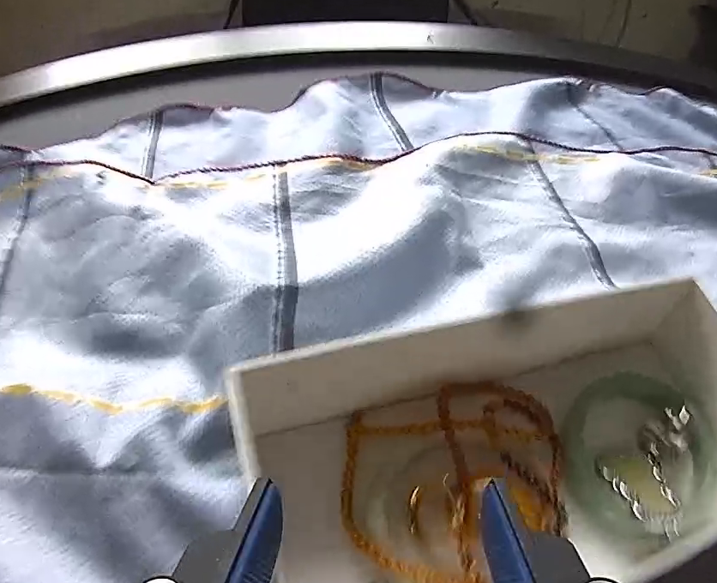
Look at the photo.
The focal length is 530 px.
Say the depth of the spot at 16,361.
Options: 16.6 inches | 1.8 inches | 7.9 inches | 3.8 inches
7.9 inches
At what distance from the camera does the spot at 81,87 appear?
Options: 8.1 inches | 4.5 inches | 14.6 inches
14.6 inches
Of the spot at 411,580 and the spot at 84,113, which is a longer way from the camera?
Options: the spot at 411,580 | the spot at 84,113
the spot at 84,113
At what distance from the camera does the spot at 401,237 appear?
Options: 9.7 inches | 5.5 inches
9.7 inches
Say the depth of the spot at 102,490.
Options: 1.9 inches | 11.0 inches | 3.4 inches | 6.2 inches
6.2 inches
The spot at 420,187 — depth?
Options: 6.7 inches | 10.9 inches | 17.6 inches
10.9 inches
